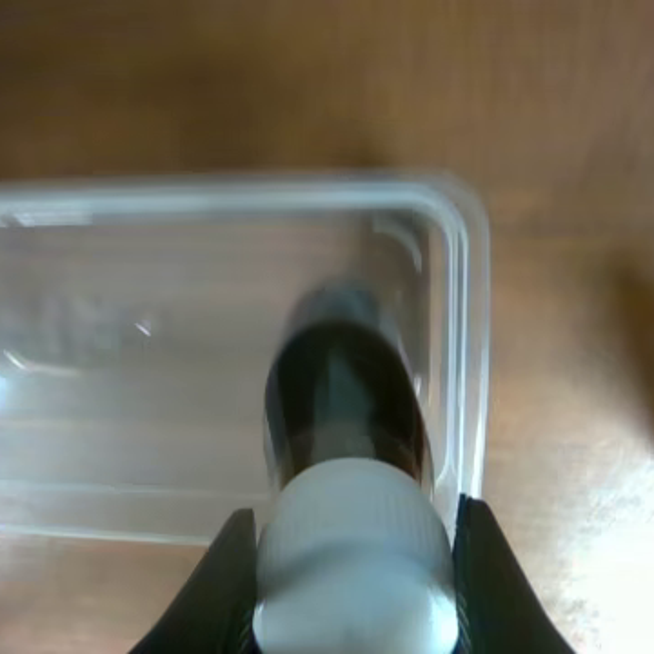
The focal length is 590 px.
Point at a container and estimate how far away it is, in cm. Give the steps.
Pixel: (11, 336)
Opposite edges: (116, 182), (116, 536)
Apparent span = 536 - 182 = 354 px
Physical span ~ 20.1 cm
Depth = focal length * physical span / apparent span = 590 * 20.1 / 354 = 33.5 cm
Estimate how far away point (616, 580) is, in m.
0.305
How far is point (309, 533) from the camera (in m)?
0.079
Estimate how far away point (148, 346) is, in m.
0.315
